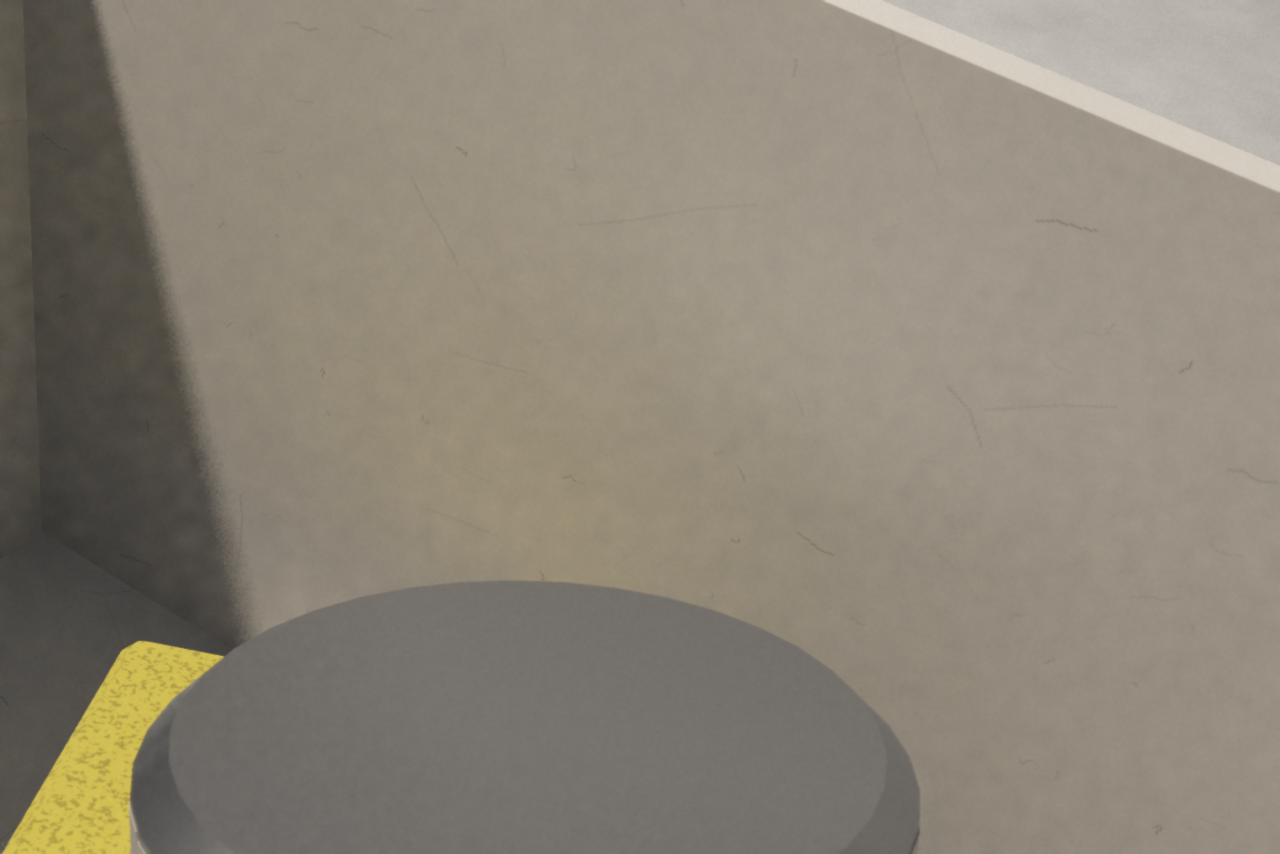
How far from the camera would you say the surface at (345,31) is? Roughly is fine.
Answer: Roughly 27 cm.
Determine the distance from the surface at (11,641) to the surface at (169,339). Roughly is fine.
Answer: Roughly 7 cm.
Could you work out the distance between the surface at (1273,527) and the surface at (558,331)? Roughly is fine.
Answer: Roughly 10 cm.
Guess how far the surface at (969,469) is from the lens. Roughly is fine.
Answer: Roughly 25 cm.
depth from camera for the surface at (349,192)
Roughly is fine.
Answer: Roughly 29 cm.
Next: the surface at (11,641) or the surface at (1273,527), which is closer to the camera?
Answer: The surface at (1273,527).
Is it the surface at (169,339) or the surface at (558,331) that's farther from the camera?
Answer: The surface at (169,339).
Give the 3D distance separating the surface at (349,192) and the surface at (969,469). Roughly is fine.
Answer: Roughly 10 cm.
